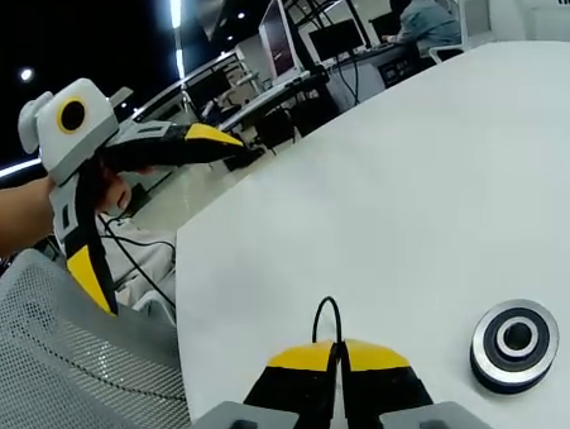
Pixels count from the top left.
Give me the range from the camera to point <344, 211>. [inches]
9.8 in

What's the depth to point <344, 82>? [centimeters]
195.3 cm

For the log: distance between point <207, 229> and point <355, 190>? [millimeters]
241 mm

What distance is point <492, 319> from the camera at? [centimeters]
8.3 cm

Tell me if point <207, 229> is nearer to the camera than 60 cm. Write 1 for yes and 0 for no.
1

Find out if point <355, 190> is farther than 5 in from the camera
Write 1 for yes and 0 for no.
1

